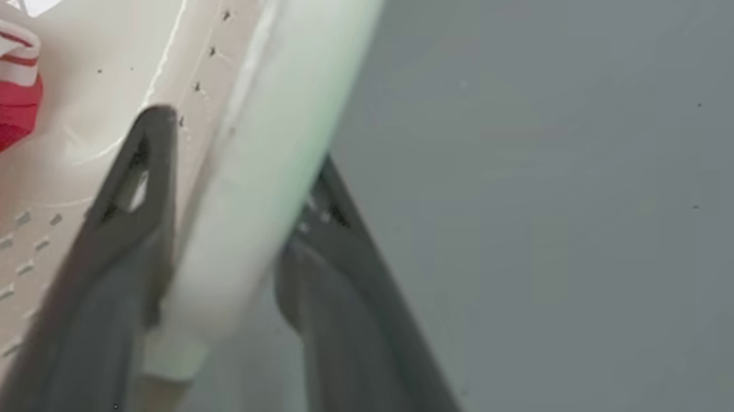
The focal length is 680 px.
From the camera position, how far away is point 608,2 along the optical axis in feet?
1.210

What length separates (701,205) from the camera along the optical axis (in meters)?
0.402

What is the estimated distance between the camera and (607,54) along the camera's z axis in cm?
37.5

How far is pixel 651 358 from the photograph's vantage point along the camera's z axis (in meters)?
0.413

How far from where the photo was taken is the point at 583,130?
0.382 m

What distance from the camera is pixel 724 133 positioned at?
0.397 m

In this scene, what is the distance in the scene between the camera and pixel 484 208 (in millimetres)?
381

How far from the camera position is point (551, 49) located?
367mm
